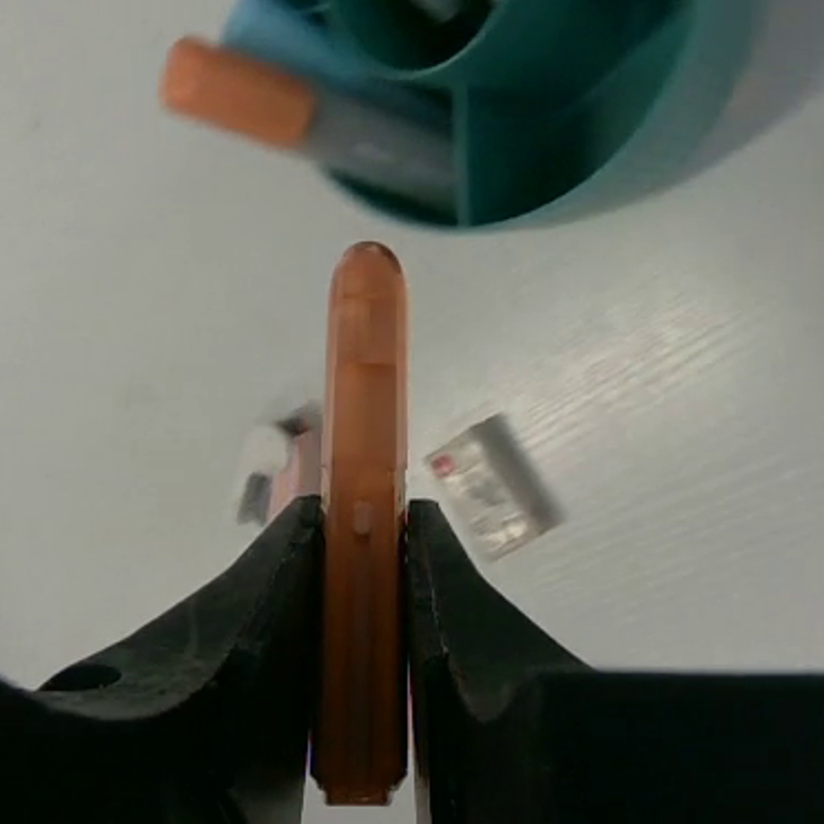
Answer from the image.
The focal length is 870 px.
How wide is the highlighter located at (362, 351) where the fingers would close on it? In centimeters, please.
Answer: 1.1 centimeters.
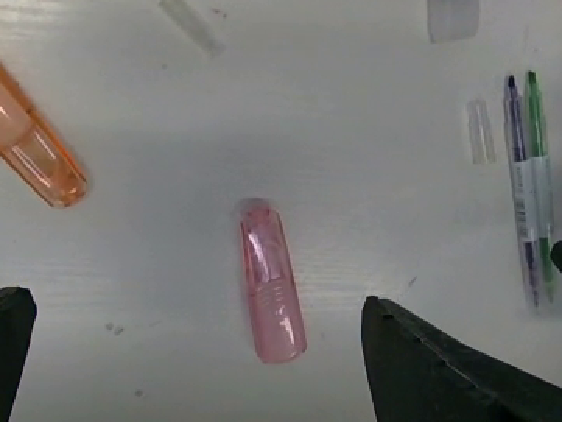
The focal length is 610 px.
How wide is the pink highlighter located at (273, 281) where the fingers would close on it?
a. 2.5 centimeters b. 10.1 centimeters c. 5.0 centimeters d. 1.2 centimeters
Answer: a
